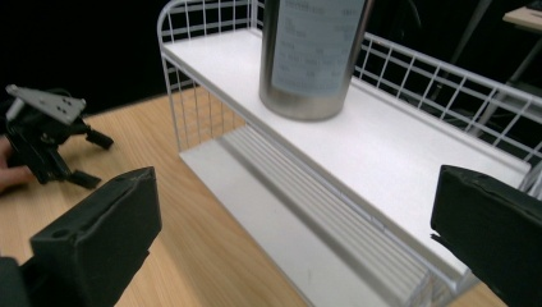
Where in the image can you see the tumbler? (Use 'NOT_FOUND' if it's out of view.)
(313, 51)

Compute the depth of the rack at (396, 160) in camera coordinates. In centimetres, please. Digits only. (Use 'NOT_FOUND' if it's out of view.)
23.1

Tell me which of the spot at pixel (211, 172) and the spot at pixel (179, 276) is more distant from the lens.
spot at pixel (211, 172)

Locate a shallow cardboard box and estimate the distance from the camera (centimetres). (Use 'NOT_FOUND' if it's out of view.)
NOT_FOUND

